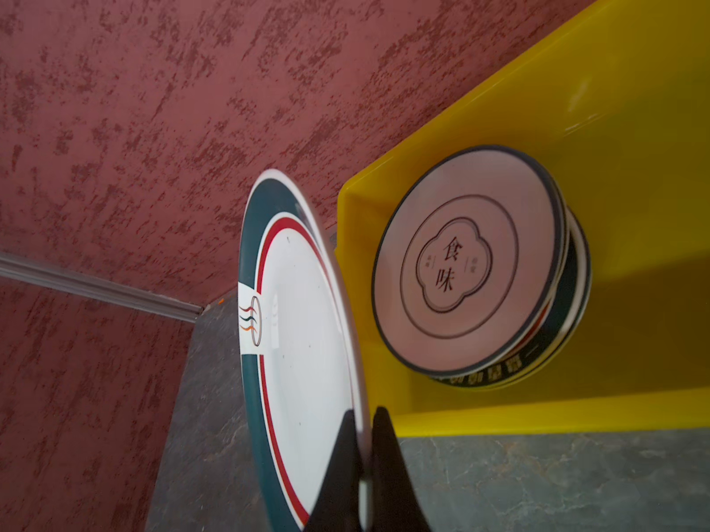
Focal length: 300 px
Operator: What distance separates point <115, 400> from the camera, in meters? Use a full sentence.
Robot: The camera is separated from point <115, 400> by 0.690 meters.
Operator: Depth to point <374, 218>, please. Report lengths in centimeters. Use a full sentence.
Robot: The distance between the lens and point <374, 218> is 35.8 centimeters.
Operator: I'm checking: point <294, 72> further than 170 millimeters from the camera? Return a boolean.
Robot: true
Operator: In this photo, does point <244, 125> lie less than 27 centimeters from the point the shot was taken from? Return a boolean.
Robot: false
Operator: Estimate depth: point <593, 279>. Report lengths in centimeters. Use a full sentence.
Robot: Relative to the camera, point <593, 279> sits at a depth of 22.5 centimeters.
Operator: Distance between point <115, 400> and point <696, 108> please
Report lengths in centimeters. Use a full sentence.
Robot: Point <115, 400> and point <696, 108> sit about 101.0 centimeters from each other.
